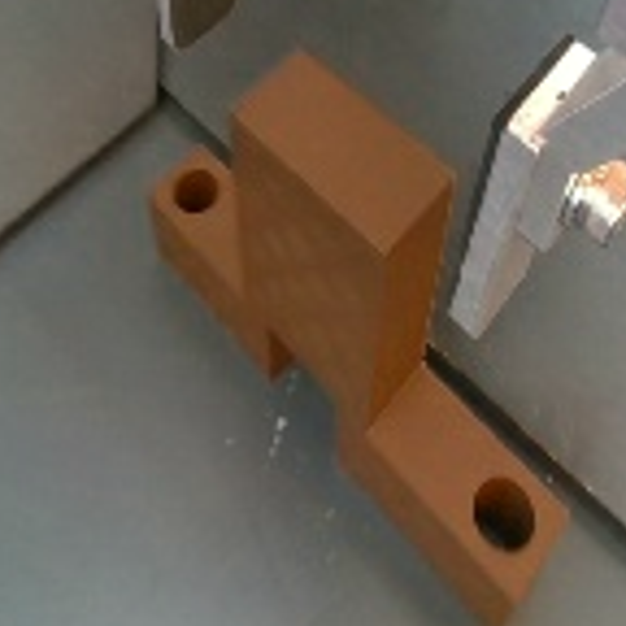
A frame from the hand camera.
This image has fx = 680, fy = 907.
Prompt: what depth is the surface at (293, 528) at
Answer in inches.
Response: I'd say 9.7 inches.

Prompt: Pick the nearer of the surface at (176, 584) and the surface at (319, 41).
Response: Going with the surface at (176, 584).

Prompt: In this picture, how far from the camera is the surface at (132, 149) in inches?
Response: About 13.0 inches.

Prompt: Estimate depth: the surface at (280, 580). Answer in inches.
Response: The depth is 9.3 inches.

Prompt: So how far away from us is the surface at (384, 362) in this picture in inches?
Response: 8.2 inches.

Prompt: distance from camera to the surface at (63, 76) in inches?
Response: I'd estimate 12.1 inches.

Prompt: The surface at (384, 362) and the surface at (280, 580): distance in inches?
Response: 2.8 inches

